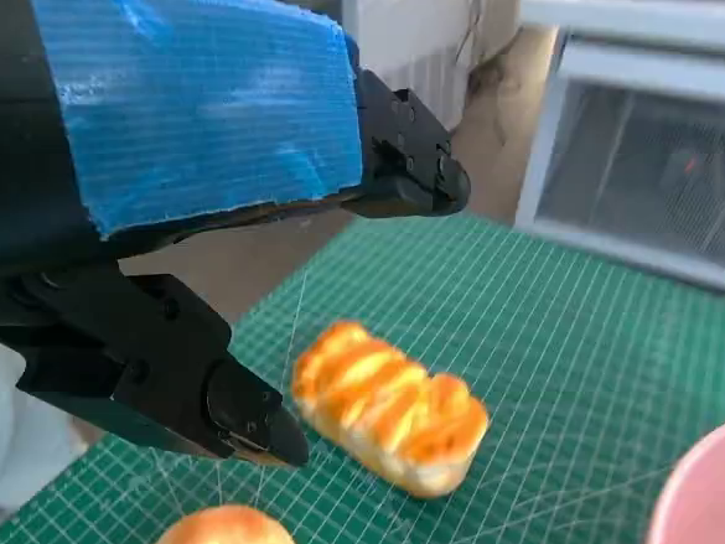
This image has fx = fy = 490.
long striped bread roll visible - 1.
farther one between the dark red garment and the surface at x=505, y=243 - Can't see any dark red garment.
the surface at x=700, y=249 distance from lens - 124.9 centimeters.
